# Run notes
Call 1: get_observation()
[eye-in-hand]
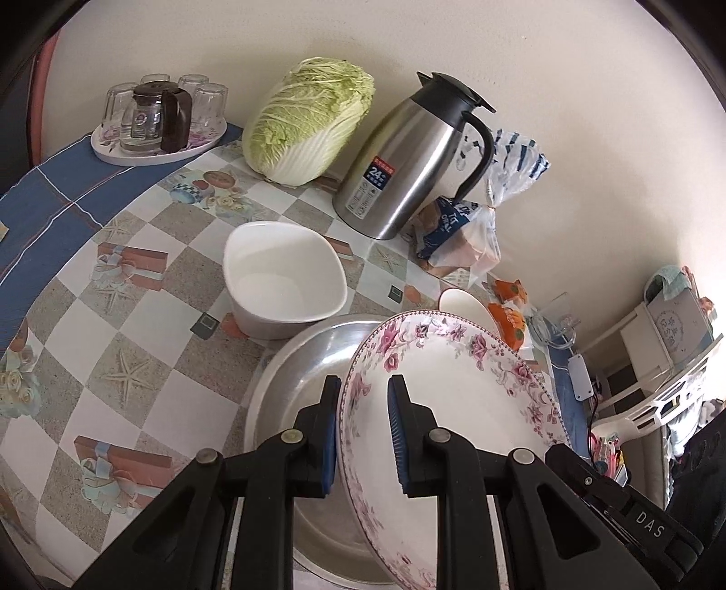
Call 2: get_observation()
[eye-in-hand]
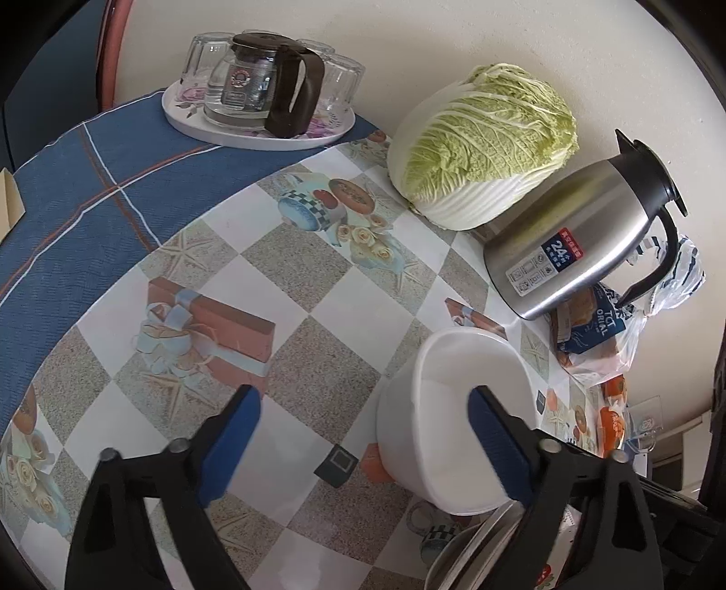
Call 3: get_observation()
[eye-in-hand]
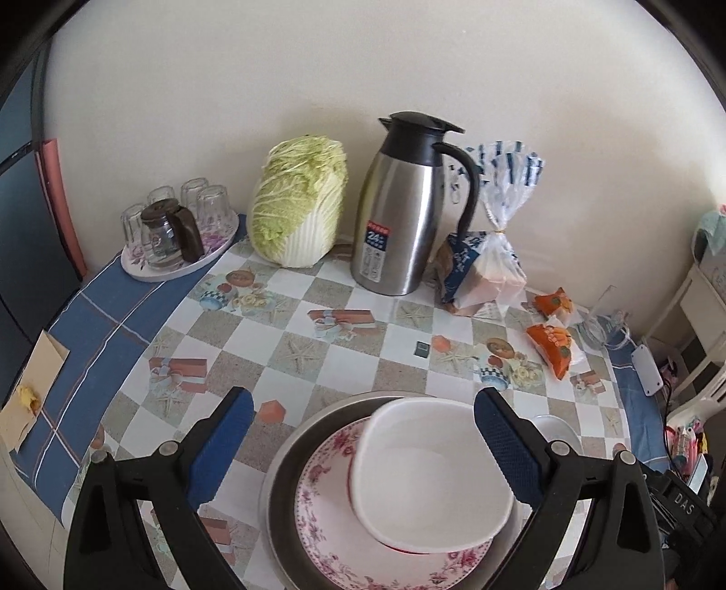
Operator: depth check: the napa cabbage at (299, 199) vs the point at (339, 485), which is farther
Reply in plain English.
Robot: I'd go with the napa cabbage at (299, 199).
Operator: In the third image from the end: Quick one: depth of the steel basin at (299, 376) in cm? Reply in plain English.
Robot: The depth is 21.2 centimeters.
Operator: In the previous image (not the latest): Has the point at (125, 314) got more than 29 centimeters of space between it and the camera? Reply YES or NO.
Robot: NO
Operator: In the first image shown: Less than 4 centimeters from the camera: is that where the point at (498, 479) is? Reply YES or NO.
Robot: NO
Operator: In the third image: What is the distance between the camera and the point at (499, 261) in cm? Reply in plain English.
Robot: Depth: 36.3 centimeters.
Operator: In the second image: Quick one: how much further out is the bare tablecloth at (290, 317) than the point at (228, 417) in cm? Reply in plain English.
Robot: About 10.2 centimeters.
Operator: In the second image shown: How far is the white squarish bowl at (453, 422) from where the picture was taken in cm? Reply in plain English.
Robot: About 20.1 centimeters.
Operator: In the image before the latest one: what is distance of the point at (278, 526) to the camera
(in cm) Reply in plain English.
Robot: 11.9 centimeters.
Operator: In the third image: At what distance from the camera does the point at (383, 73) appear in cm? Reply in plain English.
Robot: The point at (383, 73) sits about 32.6 centimeters away.
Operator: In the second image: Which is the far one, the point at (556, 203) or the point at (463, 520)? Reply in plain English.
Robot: The point at (556, 203) is further away.
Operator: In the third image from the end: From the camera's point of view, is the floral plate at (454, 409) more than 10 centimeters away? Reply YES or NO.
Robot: YES
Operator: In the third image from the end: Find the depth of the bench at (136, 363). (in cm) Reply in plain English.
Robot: Depth: 17.4 centimeters.
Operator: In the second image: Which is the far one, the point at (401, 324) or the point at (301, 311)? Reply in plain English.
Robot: The point at (401, 324) is deeper.
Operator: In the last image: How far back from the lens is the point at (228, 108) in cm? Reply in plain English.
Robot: Roughly 40.1 centimeters from the viewpoint.
